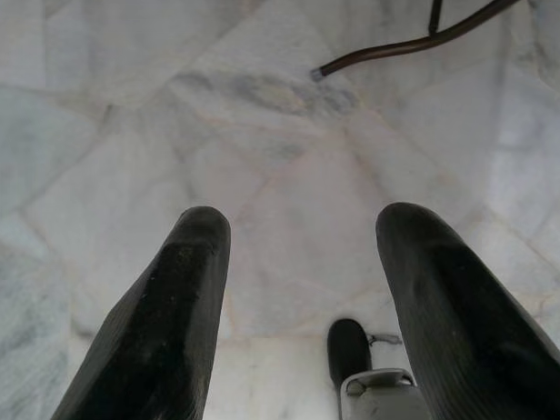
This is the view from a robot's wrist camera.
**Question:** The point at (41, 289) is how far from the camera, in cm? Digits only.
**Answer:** 69.3

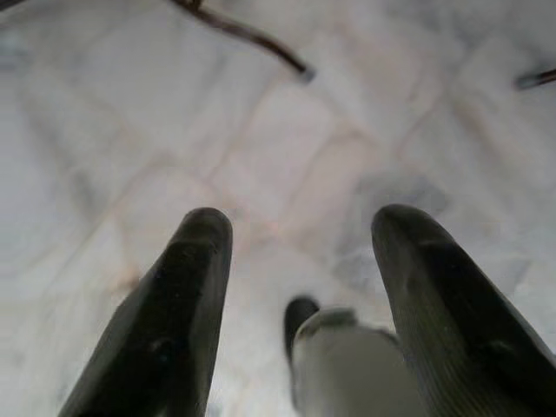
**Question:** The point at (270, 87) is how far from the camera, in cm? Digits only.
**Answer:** 67.8

